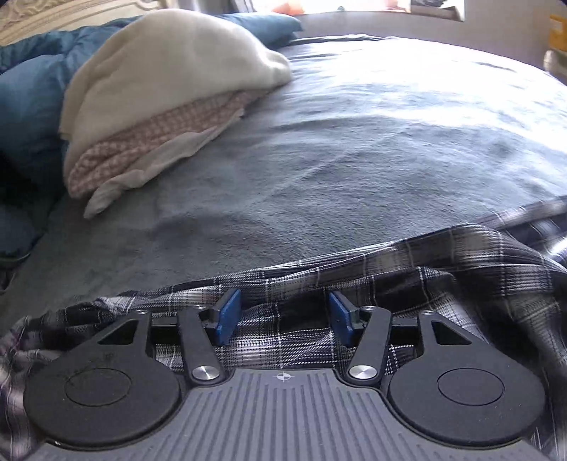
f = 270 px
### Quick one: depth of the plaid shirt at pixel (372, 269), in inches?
5.8 in

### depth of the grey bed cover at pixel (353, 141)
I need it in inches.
10.8 in

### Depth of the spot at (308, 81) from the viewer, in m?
0.459 m

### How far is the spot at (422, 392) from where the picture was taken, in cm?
5.0 cm

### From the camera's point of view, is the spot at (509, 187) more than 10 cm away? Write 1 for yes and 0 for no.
1

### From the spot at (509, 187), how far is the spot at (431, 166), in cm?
8.5 cm

